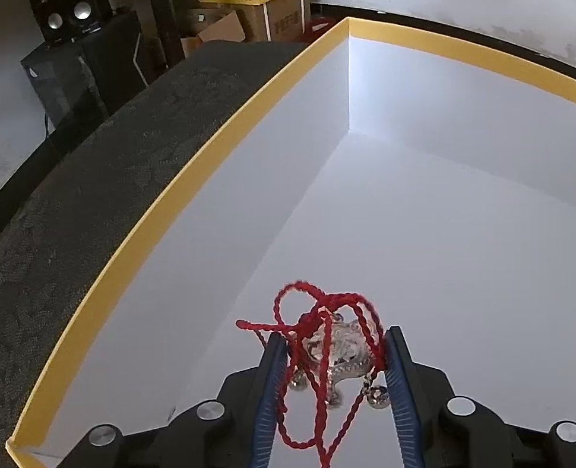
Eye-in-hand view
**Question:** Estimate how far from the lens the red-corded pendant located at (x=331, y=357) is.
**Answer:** roughly 11.4 cm

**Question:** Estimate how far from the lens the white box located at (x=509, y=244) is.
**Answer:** roughly 22.7 cm

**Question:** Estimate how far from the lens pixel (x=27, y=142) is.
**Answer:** roughly 97.9 cm

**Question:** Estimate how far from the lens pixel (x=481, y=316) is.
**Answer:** roughly 20.0 cm

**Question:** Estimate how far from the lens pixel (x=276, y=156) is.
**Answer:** roughly 21.4 cm

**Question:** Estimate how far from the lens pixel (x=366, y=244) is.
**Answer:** roughly 24.2 cm

